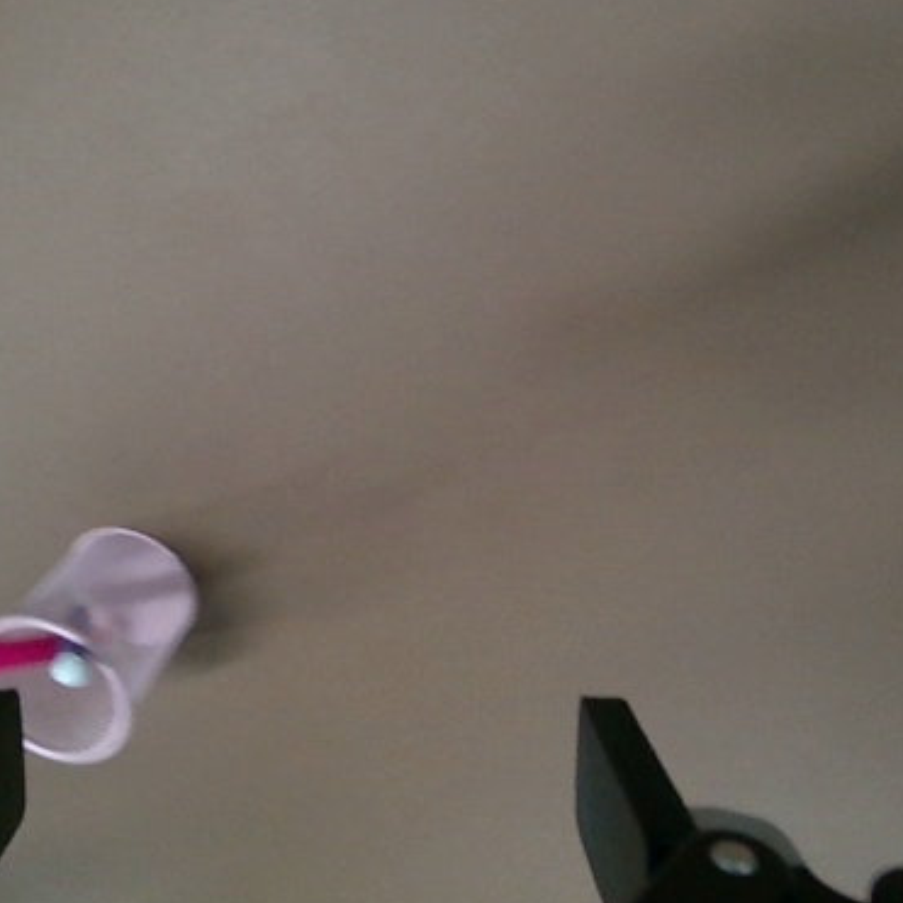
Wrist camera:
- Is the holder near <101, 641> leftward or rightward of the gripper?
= left
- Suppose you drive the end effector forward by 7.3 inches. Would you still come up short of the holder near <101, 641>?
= yes
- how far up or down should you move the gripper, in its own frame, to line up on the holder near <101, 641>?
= down 4.6 inches
